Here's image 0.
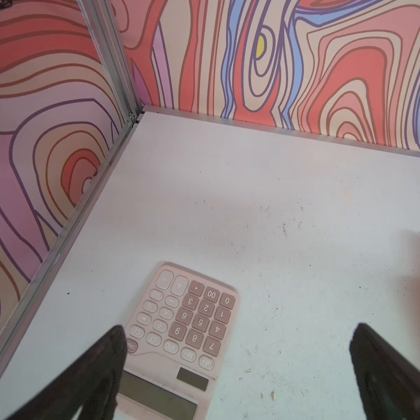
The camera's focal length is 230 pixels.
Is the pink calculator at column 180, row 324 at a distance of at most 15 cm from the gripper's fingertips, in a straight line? no
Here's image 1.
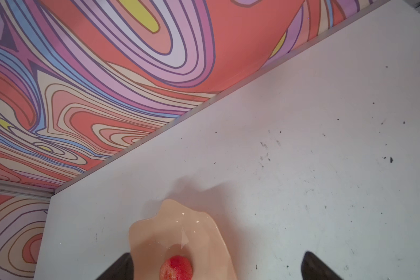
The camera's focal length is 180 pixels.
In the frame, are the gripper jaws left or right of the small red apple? right
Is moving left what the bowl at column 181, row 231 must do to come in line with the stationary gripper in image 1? no
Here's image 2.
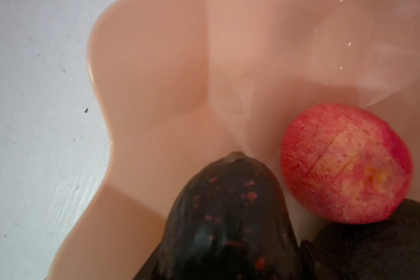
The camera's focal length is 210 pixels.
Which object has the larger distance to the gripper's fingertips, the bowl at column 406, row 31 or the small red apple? the bowl
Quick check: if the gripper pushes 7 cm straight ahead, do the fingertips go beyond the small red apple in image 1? no
